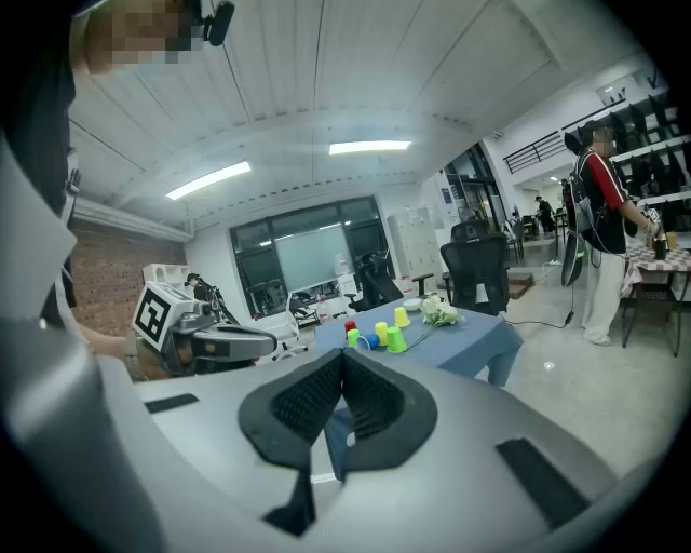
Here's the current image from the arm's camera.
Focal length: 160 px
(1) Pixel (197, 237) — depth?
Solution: Its depth is about 2.85m.
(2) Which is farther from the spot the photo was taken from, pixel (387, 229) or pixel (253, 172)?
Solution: Looks like pixel (387, 229).
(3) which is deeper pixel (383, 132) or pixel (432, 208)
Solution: Pixel (432, 208), I'd say.
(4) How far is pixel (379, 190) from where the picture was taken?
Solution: It's about 3.66m away.
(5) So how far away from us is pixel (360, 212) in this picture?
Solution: Approximately 3.90m.
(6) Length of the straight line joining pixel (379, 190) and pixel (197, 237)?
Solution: Roughly 4.37m.
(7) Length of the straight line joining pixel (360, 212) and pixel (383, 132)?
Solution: I get 2.01m.
